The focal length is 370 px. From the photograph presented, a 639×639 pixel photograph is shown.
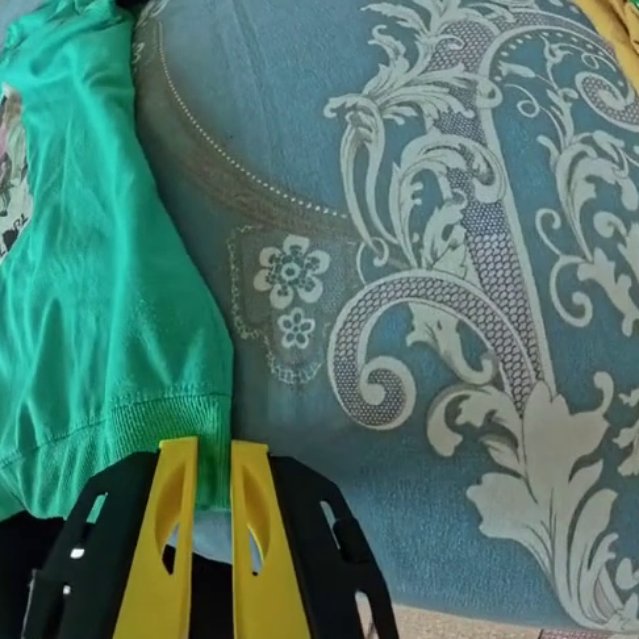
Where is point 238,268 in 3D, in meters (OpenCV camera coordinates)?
(-0.049, -0.033, 0.233)

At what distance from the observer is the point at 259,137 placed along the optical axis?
0.242 metres

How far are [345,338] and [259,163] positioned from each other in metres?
0.129

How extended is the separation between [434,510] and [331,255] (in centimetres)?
14.5

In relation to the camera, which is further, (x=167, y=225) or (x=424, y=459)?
(x=167, y=225)

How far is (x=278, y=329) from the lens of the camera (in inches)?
8.51

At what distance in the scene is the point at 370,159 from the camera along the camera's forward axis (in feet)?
0.705

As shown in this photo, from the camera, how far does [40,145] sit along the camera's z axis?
0.332 metres

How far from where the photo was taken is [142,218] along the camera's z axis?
9.31 inches

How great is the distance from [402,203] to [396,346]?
0.078 meters

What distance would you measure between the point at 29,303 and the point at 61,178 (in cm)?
13.2

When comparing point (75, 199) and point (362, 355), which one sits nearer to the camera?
point (362, 355)

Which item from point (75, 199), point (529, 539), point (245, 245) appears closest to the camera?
point (529, 539)

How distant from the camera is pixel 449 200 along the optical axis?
7.71 inches

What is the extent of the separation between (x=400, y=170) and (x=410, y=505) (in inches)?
6.99

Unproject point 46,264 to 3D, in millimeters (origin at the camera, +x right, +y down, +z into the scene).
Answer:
(-250, -72, 294)

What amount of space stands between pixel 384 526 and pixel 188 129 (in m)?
0.301

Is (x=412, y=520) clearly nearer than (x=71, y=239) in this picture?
Yes

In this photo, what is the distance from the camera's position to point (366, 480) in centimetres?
18.1

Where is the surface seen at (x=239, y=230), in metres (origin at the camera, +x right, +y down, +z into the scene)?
(-0.048, -0.058, 0.237)

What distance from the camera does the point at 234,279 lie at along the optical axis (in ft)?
0.765

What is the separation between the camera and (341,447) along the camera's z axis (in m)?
0.189

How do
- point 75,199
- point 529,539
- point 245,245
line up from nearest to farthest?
point 529,539, point 245,245, point 75,199
